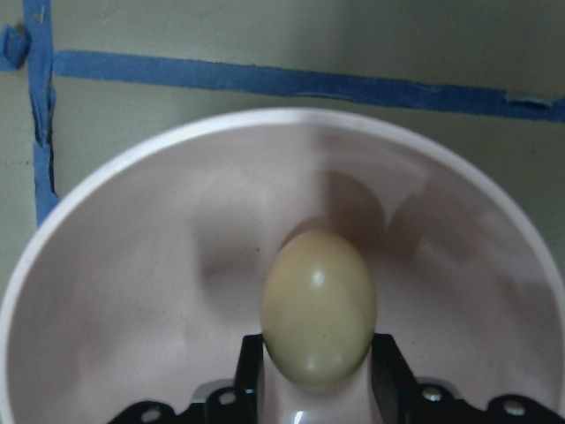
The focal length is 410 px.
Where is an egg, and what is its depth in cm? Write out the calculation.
Location: (319, 308)
Edges: (318, 230), (318, 390)
Apparent span = 390 - 230 = 160 px
Physical span ≈ 5.7 cm
Distance from the camera = focal length · physical span / apparent span = 410 · 5.7 / 160 = 14.6 cm
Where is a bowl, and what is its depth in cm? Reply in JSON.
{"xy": [132, 300], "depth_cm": 14.9}
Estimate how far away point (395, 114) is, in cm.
15.7
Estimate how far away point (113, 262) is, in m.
0.133
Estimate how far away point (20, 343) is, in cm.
10.3
